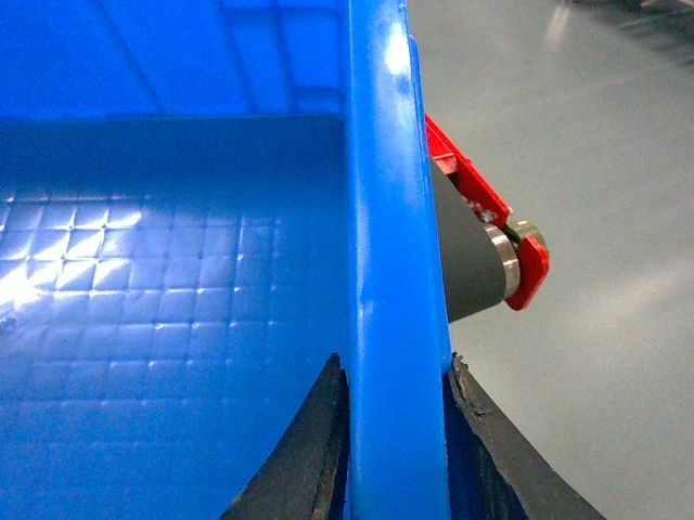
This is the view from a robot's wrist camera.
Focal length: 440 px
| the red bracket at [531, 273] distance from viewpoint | 44.9 cm |
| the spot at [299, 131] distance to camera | 27.8 cm |
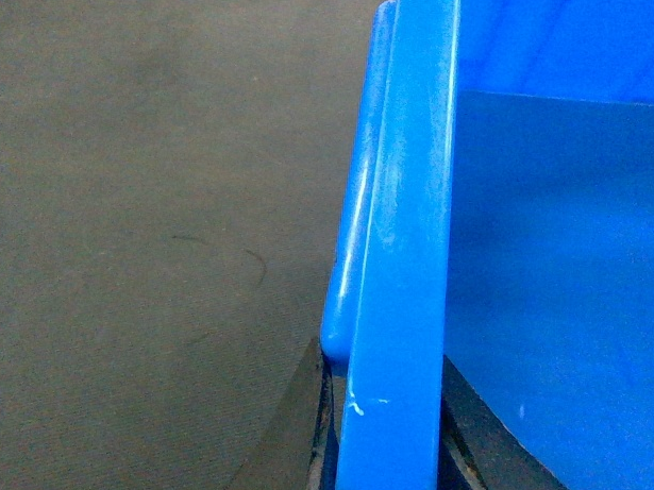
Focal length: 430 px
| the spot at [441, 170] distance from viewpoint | 8.0 cm |
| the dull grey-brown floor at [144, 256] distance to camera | 36.6 cm |
